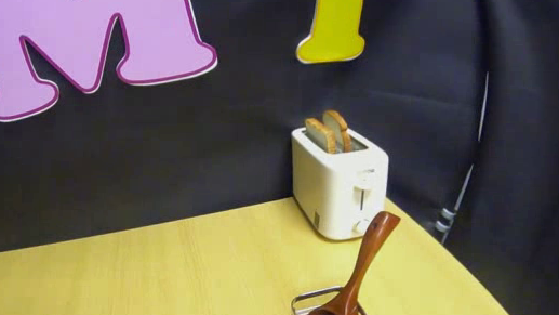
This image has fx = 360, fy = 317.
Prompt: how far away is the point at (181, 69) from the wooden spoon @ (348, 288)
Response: 40.9 centimetres

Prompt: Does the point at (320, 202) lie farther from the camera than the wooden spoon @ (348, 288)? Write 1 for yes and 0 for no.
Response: 1

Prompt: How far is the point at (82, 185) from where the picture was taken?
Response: 54.4 centimetres

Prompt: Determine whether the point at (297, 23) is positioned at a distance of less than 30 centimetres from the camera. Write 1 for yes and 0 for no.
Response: 0

